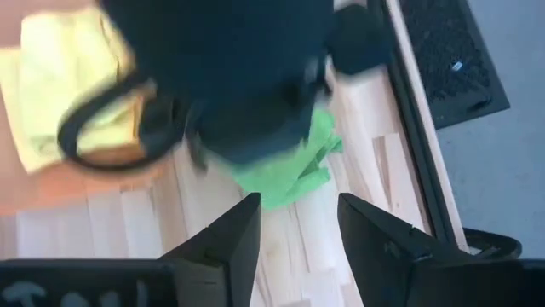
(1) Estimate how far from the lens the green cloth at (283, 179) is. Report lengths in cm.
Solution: 33.7 centimeters, roughly.
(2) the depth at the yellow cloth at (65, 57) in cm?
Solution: Maybe 34.7 centimeters.
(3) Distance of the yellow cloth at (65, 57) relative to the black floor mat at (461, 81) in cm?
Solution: It's about 80.8 centimeters.
